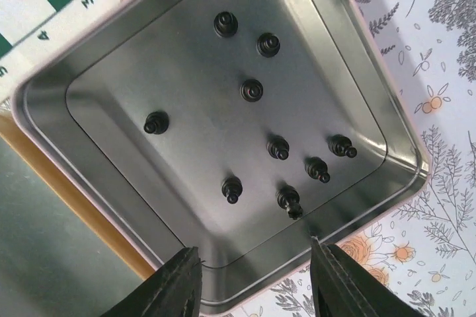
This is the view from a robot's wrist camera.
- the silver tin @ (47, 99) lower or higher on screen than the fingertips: higher
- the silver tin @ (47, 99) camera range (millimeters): 179
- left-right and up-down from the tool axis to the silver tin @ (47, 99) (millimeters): 137 to the left, 30 up
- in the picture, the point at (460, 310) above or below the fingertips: below
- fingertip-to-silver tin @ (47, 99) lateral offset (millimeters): 137 to the left
